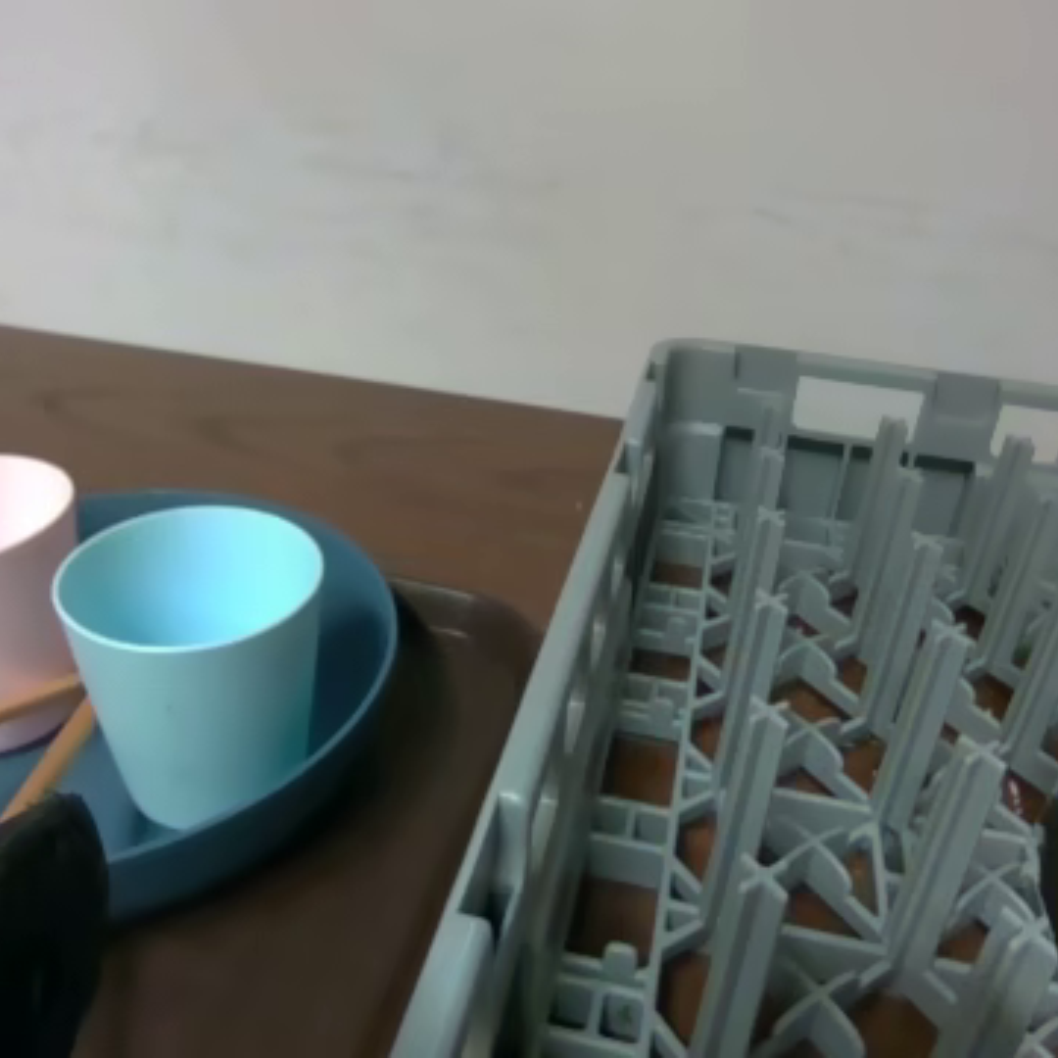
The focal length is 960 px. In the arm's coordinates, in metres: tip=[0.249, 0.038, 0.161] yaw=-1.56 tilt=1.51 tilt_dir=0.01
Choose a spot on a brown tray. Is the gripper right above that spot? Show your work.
Brown tray: at (271, 971)
Going straight down, the gripper lands: below the picture
Gap right in the picture ≈ -0.073 m
Gap up in the picture ≈ 0.110 m
Picture right, in the arm's axes = (cos(yaw), sin(yaw)) = (cos(-1.56), sin(-1.56)) = (0.011, -1.000)
Picture up, in the arm's axes = (-sin(yaw), cos(yaw)) = (1.000, 0.011)
Move = gap right × picture right + gap up × picture up = -0.073 × (0.011, -1.000) + 0.110 × (1.000, 0.011) = (0.109, 0.074) m
New position = tip + move = (0.249, 0.038) + (0.109, 0.074) = (0.358, 0.112) m
Length of the move = √(0.109² + 0.074²) = 0.132 m
Lined up (within 0.02 m)? 0.132 ≥ 0.02, so no
